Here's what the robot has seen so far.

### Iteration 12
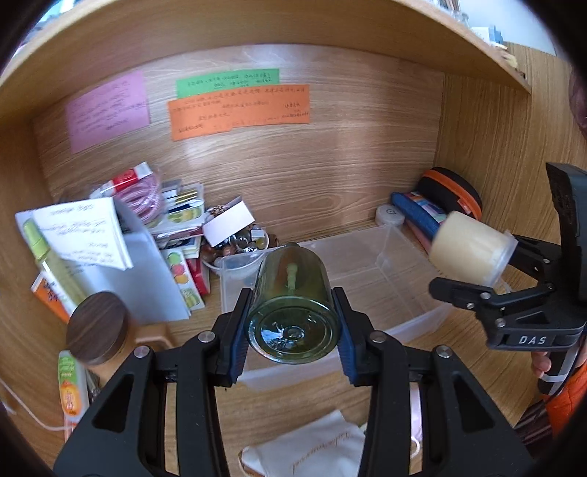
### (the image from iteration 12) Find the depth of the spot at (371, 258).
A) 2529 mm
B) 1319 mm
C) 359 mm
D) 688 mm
C)

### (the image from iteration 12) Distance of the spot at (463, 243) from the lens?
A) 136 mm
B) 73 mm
A)


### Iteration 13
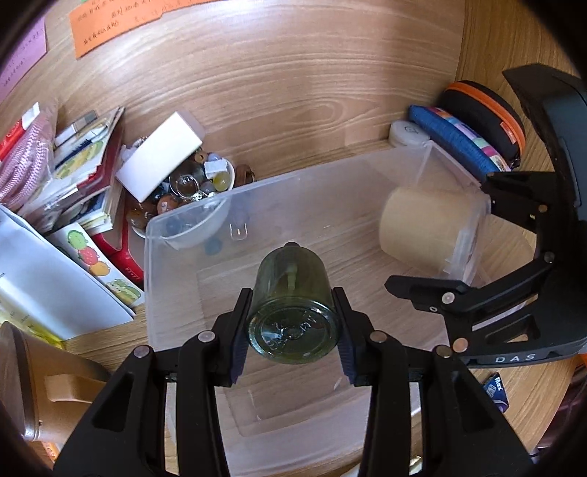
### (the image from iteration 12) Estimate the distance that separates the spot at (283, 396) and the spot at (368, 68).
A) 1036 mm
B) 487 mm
B)

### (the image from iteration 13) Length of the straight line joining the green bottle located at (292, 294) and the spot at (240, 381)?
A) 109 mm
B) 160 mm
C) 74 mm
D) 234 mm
A)


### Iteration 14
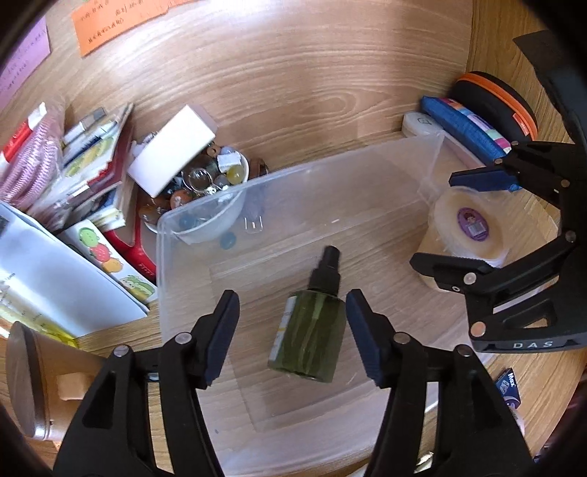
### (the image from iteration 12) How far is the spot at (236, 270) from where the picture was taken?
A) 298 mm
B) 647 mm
A)

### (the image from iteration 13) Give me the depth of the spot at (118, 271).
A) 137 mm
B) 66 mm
A)


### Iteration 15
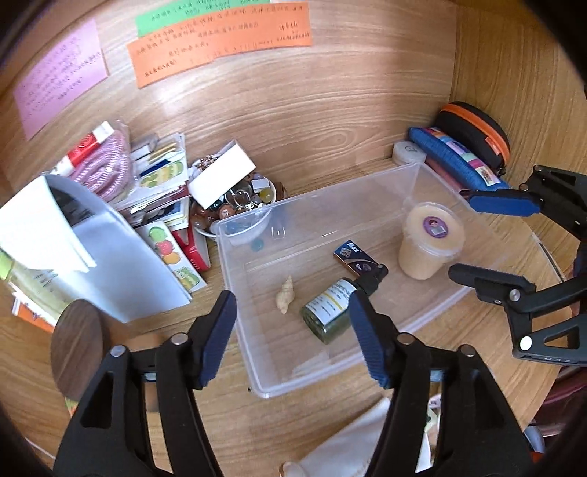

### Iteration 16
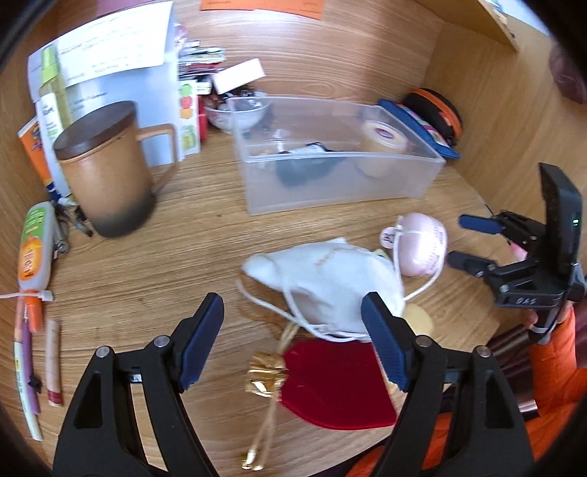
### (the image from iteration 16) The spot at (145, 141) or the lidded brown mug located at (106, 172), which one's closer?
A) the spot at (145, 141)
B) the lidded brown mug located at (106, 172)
B)

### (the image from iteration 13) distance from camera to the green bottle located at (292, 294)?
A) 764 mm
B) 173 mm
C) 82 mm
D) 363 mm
C)

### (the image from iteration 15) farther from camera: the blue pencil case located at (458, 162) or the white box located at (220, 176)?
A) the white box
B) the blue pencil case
B)

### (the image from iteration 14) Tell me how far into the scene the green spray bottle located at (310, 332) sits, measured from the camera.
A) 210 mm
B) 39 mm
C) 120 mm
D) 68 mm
C)

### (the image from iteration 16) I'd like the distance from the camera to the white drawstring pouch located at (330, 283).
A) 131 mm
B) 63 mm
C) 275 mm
A)

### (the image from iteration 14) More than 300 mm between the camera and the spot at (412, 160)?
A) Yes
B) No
B)

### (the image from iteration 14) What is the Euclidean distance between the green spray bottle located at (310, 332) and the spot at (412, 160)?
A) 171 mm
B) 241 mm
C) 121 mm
A)

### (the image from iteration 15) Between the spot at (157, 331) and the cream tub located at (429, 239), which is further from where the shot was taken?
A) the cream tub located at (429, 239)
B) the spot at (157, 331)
B)

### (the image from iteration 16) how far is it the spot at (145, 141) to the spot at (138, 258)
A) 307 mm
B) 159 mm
B)

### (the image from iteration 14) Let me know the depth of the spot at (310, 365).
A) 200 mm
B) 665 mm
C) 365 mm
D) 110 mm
D)

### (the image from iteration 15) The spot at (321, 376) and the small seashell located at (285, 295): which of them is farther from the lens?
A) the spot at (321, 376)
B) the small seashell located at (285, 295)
B)

